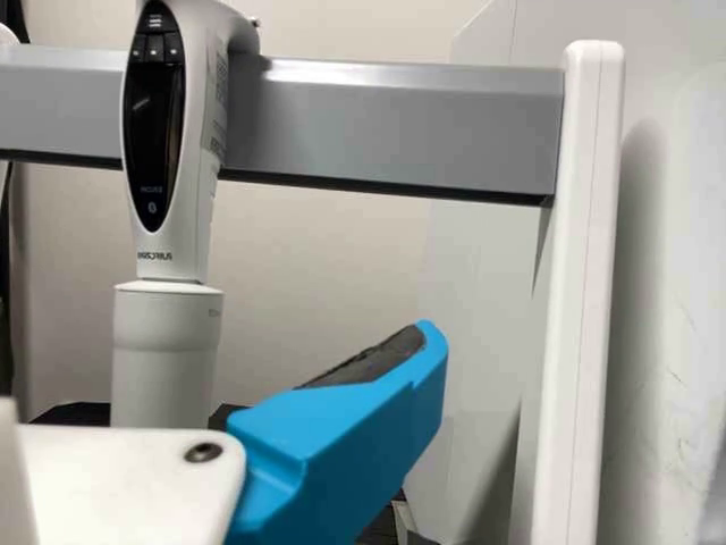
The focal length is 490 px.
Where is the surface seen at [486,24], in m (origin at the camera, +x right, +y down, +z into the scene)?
(0.093, -0.187, 0.375)

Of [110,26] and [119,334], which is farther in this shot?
[110,26]

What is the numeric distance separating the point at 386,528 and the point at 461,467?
199 mm

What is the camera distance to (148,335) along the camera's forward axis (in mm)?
165

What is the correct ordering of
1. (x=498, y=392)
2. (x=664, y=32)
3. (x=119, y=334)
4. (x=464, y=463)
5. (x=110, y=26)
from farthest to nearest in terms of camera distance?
(x=110, y=26)
(x=464, y=463)
(x=498, y=392)
(x=664, y=32)
(x=119, y=334)

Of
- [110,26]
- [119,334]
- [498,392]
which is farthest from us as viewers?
[110,26]

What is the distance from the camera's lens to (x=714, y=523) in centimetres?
15.6

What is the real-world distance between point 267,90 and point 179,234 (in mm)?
68

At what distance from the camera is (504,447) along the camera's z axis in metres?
0.282

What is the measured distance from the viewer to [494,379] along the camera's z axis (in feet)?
0.991

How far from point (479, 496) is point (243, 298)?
2.350 ft

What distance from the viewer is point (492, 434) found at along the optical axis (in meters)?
0.297

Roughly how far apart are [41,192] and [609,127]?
1.075 m

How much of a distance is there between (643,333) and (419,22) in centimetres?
80.3

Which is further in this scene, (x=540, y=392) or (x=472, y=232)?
(x=472, y=232)

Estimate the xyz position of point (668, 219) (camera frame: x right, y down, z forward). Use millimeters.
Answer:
(112, -20, 184)

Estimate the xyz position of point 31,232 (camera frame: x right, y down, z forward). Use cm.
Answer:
(-65.4, -8.1, 99.0)

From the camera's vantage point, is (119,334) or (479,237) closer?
(119,334)

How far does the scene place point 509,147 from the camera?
7.24 inches

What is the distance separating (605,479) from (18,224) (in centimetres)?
112.1

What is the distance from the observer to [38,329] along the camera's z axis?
3.345 feet

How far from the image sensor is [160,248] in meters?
0.175

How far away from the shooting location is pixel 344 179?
19.3 cm
